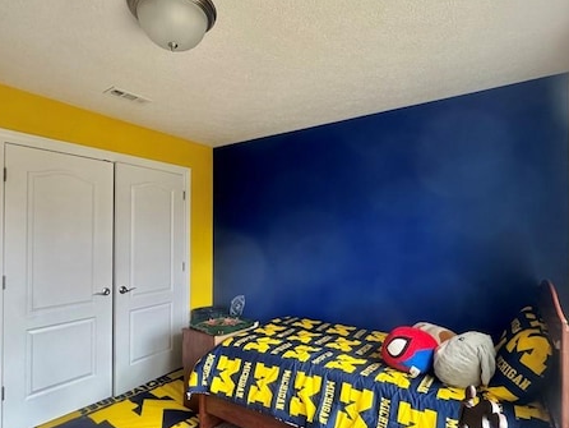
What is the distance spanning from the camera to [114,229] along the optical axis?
2855 millimetres

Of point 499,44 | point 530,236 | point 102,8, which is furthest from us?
point 530,236

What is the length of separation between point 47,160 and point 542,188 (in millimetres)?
3406

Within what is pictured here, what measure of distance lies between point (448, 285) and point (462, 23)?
1.67 meters

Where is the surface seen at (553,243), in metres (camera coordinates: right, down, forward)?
(1.68, 0.19, 2.17)

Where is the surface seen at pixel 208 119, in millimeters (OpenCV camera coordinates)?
(-662, -806, 2946)

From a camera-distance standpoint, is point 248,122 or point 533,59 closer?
point 533,59

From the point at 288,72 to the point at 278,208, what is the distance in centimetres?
148

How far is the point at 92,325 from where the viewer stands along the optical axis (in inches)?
106

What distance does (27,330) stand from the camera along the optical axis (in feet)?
7.56

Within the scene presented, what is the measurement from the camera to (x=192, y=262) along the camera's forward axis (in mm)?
3574

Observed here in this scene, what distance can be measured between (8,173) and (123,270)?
3.65 ft

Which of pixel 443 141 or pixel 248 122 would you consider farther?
pixel 248 122

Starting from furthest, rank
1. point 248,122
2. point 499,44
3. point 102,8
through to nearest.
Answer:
point 248,122 > point 499,44 > point 102,8

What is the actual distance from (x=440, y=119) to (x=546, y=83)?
62 centimetres

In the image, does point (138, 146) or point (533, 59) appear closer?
point (533, 59)

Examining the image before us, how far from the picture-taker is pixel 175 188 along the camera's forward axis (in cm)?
340

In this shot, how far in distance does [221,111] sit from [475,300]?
237cm

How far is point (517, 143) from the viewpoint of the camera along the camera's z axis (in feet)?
7.61

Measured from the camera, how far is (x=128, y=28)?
1.66 metres

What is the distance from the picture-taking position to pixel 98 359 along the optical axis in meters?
2.72

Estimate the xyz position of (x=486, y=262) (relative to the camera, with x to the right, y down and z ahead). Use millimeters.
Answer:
(1389, 342, 2356)

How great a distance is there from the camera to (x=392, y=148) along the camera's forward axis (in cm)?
278
